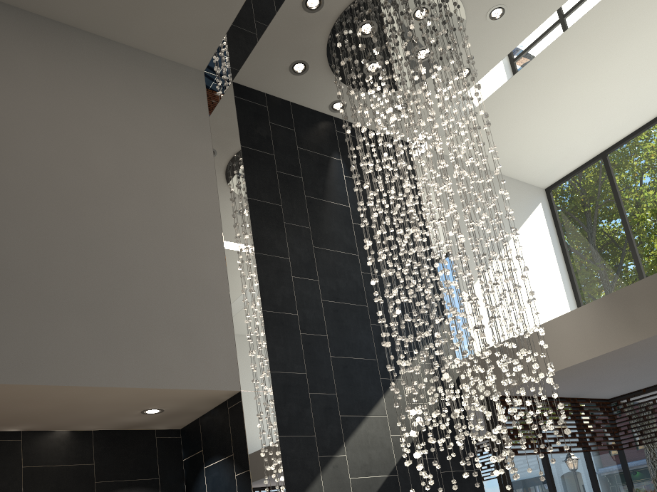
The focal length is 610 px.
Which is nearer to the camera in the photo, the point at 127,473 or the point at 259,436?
the point at 259,436

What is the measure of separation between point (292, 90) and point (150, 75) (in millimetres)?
1459

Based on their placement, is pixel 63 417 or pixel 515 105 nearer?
pixel 63 417

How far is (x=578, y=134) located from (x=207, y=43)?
471 cm

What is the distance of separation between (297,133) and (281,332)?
227 cm

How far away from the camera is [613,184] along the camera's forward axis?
27.4 ft

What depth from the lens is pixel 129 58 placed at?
5799 mm

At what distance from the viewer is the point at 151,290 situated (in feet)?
15.7

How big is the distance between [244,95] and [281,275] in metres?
1.91

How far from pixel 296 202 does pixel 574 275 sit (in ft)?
14.5

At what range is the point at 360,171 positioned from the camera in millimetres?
6957

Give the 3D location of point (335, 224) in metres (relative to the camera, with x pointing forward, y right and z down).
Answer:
(6.35, 0.07, -0.20)

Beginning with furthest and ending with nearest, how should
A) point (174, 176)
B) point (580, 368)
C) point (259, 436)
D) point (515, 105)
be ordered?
point (515, 105) → point (580, 368) → point (174, 176) → point (259, 436)

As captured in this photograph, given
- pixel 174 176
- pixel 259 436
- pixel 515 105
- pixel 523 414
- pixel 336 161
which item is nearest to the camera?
pixel 523 414

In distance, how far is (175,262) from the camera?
16.6 ft

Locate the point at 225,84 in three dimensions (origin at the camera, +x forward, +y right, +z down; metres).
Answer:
(6.35, -0.99, -1.50)

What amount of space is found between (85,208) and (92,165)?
41 centimetres

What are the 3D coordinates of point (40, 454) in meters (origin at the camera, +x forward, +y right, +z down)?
(4.89, -2.43, 1.73)

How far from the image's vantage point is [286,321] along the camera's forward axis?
17.8 ft

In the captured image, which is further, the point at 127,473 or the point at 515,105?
the point at 515,105

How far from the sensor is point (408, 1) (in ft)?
19.6

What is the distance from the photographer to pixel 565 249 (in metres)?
8.70

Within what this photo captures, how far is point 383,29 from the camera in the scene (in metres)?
6.19
